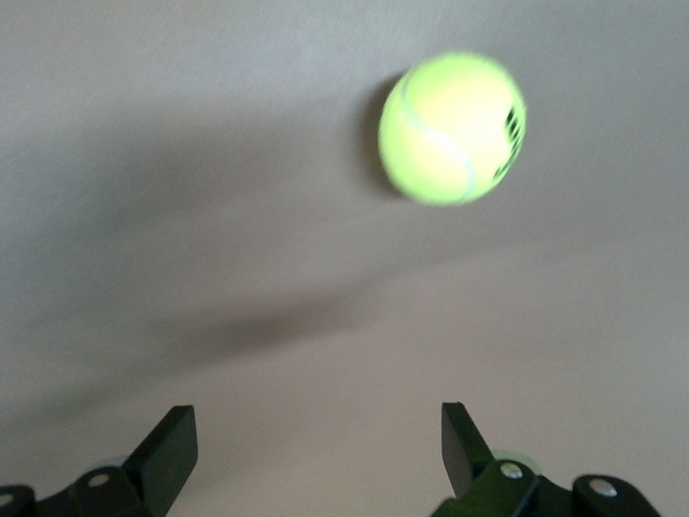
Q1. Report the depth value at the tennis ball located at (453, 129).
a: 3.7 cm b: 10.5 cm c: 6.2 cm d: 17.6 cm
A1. d

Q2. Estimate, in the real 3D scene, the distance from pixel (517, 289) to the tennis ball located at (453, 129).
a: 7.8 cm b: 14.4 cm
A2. b

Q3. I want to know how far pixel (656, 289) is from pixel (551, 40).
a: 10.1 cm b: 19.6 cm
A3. b

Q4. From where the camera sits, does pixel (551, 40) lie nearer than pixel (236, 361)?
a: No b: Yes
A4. b

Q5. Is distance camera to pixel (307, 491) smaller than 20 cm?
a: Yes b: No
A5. b

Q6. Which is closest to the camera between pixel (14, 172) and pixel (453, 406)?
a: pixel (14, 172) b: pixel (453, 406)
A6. b

